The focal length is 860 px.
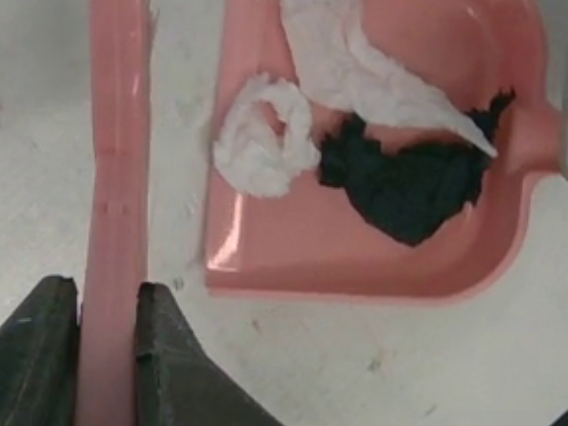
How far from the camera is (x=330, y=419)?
413mm

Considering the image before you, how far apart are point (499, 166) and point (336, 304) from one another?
3.66 inches

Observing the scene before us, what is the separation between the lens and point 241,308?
38.0cm

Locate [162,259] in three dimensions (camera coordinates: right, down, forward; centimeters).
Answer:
(-5.2, 2.0, 35.9)

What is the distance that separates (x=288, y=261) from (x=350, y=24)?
0.10m

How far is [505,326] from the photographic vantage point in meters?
0.44

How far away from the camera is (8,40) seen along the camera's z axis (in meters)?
0.31

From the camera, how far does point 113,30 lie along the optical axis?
0.15m

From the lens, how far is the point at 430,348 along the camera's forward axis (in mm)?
427

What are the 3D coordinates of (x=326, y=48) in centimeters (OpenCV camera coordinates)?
(1.6, -6.9, 36.2)

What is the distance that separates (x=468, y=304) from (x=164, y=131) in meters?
0.18

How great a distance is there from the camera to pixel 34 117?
32.3cm

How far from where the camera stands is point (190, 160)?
1.162ft

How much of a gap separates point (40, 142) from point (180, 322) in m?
0.23

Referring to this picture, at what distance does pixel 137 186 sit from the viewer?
147 mm

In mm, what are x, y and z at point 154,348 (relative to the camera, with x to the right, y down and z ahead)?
(-16, 17, 106)

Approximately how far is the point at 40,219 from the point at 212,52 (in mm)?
97

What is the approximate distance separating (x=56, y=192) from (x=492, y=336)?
229 millimetres
